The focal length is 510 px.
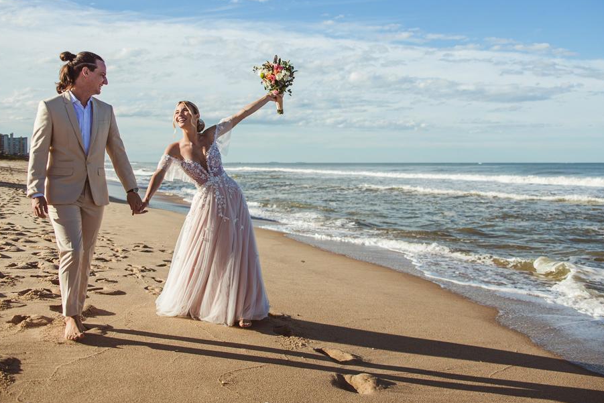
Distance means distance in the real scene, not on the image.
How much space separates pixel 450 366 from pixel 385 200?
17658 mm

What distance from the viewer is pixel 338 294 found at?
6.44m

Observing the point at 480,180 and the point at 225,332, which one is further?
the point at 480,180

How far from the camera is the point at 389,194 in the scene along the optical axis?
82.4ft

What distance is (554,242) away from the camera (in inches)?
424

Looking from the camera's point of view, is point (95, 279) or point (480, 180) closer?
point (95, 279)

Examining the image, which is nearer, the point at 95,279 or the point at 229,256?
the point at 229,256

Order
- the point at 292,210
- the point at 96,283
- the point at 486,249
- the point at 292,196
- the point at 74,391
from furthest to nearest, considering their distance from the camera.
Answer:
the point at 292,196 → the point at 292,210 → the point at 486,249 → the point at 96,283 → the point at 74,391

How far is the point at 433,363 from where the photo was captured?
420cm

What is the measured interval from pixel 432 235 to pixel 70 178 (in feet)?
30.6

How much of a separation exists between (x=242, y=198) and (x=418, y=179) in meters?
39.5

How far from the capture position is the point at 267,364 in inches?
152

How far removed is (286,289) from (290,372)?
9.19ft

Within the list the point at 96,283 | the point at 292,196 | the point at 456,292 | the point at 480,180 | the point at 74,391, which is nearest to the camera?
the point at 74,391

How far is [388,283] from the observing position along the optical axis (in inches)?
288

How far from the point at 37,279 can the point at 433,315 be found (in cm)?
438

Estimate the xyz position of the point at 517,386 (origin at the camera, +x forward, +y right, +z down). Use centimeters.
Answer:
(381, 159, 136)

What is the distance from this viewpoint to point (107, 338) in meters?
4.13

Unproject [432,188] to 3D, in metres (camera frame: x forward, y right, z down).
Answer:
(30.03, 7.75, -0.80)

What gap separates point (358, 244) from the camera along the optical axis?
10973 mm

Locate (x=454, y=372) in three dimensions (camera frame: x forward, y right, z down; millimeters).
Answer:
(4033, 1196, 1331)

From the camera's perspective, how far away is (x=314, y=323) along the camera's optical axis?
509 centimetres

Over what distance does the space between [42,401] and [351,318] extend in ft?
10.1
